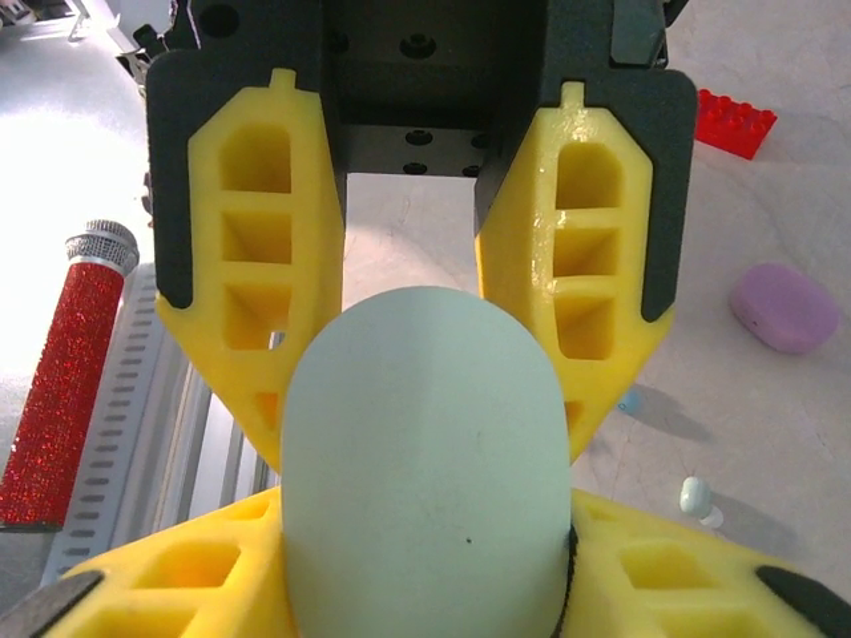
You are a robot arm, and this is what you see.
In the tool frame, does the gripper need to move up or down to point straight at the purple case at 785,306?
down
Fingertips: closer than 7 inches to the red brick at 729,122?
no
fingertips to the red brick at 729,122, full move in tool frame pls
right: 9.2 inches, then up: 1.3 inches, then forward: 13.9 inches
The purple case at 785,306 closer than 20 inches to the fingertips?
yes
